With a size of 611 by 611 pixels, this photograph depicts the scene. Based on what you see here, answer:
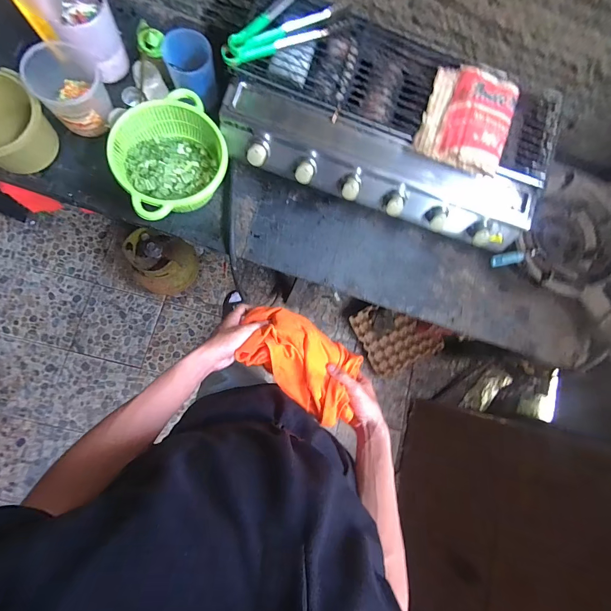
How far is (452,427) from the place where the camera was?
1.33 m

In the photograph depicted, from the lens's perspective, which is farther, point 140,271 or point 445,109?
point 140,271

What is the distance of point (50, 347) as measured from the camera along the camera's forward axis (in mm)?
1326

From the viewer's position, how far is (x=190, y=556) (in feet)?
0.64

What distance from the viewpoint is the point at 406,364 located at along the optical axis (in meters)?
1.48

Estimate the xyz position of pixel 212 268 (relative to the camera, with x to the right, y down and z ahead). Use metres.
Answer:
(-0.425, -0.171, 1.460)

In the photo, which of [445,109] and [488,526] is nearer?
[445,109]

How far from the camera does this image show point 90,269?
4.567 ft

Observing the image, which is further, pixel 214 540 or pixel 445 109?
pixel 445 109

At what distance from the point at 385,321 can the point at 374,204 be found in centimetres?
68.6

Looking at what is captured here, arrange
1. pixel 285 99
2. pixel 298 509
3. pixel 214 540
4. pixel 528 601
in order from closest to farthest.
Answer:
pixel 214 540 → pixel 298 509 → pixel 285 99 → pixel 528 601

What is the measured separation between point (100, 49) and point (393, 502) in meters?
1.11

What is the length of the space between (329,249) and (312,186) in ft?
0.57

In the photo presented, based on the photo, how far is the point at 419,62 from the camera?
77.6cm

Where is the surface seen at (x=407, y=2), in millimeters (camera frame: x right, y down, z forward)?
(257, -765, 808)

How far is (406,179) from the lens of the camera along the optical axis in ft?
2.64

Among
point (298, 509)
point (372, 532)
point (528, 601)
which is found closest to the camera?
point (298, 509)

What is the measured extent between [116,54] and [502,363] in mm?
1820

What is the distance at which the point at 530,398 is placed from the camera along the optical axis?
162.7cm

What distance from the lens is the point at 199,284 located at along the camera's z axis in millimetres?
1444

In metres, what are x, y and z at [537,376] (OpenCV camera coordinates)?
(1.144, 0.349, 1.575)

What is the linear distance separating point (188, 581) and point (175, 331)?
51.79 inches

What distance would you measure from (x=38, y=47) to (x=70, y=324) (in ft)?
3.22
